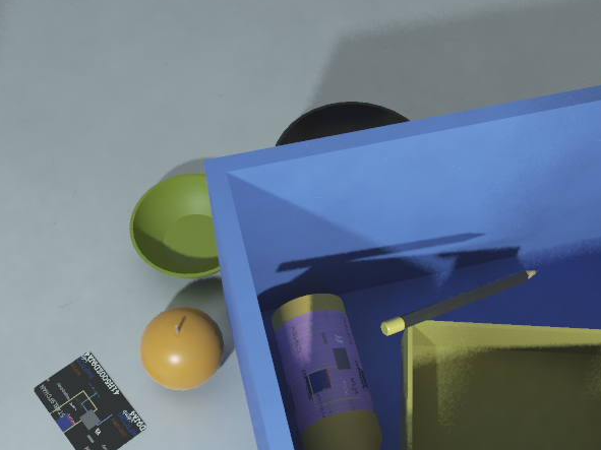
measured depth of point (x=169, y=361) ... 71 cm
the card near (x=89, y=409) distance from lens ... 75 cm
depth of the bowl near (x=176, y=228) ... 84 cm
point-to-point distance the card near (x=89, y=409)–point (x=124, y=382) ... 3 cm
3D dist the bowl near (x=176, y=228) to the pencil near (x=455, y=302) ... 29 cm
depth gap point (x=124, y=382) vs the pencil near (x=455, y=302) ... 10 cm
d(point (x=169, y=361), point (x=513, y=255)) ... 32 cm
